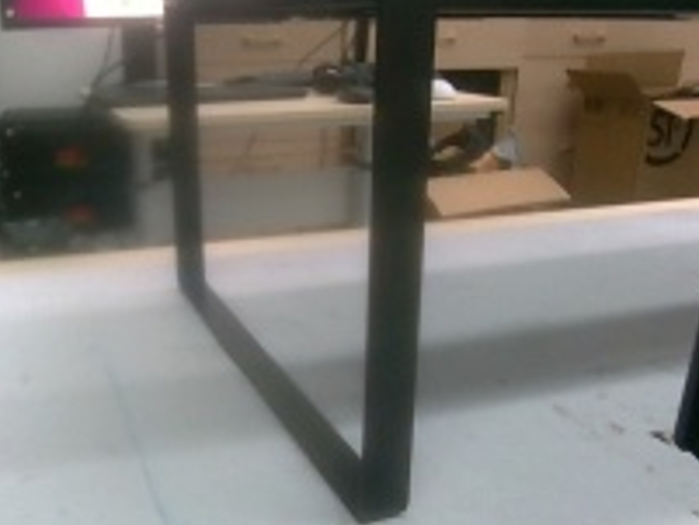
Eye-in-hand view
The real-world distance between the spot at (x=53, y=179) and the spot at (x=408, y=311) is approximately 198.7 cm.
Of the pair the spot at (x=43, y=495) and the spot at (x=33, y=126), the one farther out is the spot at (x=33, y=126).
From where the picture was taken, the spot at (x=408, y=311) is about 19.7 cm away.
